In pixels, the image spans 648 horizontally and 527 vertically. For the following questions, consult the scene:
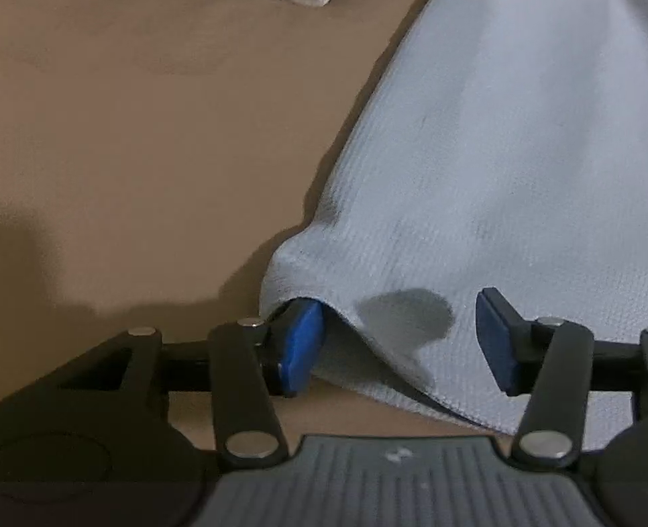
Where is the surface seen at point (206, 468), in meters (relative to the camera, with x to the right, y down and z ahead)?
(-0.017, 0.028, 0.064)

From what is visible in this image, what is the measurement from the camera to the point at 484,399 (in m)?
0.153

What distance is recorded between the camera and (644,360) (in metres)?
0.080

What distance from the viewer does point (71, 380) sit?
8.3 cm

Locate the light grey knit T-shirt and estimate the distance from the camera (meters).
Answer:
(590,117), 0.222 meters

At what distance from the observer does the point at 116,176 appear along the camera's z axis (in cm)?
19.4

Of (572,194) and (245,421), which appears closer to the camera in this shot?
(245,421)

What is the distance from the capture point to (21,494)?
5.5 centimetres

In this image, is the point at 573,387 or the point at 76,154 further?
the point at 76,154

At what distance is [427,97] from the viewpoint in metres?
0.213

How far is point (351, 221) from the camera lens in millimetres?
180

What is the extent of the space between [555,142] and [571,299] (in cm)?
8.3

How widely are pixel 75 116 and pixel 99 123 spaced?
0.050ft

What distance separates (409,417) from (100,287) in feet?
0.387

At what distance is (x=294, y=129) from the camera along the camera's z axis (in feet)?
0.694

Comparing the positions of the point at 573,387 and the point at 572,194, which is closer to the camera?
the point at 573,387

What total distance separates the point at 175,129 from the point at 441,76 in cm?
12.5

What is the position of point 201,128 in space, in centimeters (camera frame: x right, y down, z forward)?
(-5.4, -5.7, 20.8)
